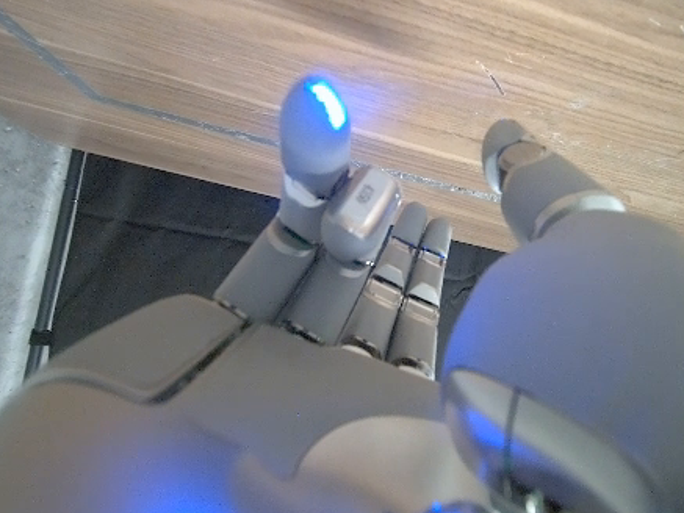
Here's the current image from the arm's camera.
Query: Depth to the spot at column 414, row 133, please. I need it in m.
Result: About 0.316m
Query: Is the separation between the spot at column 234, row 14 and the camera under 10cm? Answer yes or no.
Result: No
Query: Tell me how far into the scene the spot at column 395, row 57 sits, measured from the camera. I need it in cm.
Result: About 22.8cm
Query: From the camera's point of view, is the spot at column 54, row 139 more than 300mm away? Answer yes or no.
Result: Yes
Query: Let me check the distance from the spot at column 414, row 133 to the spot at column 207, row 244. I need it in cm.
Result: About 50.1cm
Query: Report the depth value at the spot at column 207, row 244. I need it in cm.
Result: About 69.3cm
